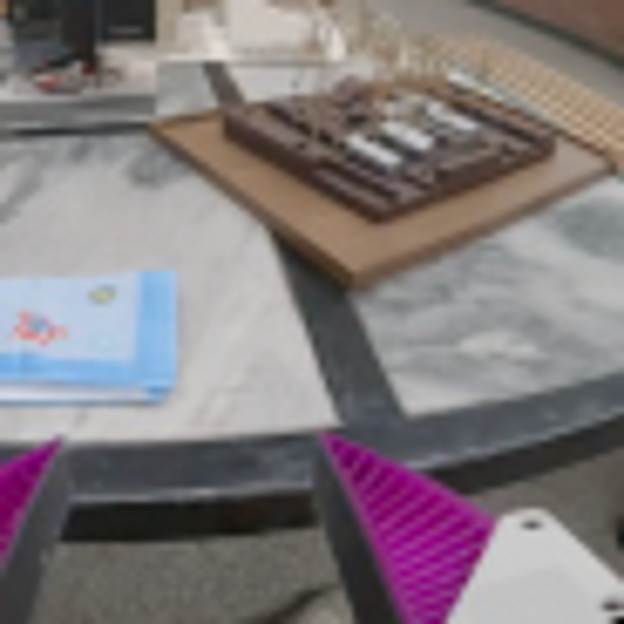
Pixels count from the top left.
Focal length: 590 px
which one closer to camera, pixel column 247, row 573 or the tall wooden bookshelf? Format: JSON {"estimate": null}
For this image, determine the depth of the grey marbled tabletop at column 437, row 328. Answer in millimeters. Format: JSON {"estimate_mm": 491}
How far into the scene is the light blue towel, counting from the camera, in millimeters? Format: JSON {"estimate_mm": 398}
